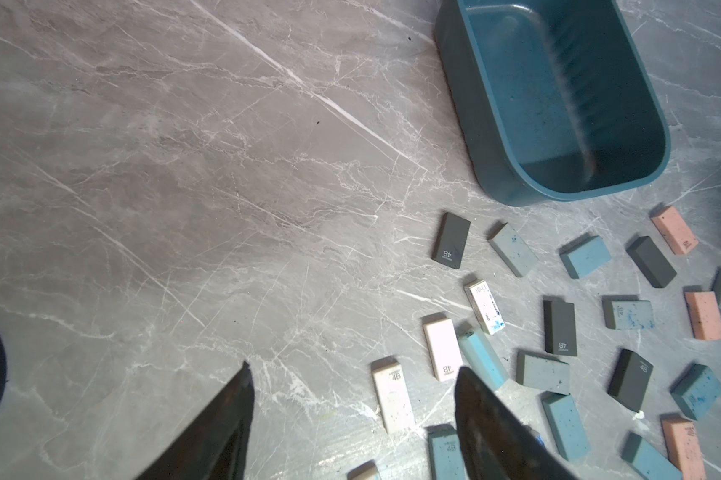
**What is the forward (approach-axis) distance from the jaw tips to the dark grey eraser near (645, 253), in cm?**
18.2 centimetres

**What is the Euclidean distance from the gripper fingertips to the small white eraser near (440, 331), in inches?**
6.7 inches

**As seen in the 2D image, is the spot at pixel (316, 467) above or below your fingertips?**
Below

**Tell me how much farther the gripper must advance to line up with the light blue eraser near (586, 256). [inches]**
6.7 inches

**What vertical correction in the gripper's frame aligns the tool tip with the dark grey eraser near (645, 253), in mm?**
68 millimetres down

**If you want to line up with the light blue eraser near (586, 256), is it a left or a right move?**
Right

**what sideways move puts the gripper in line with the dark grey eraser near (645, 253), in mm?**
294 millimetres right

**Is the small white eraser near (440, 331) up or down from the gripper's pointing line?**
Down

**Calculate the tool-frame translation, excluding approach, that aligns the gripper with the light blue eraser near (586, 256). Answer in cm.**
22.5 centimetres right, 6.5 centimetres down

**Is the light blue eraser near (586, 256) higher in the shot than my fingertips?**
Yes

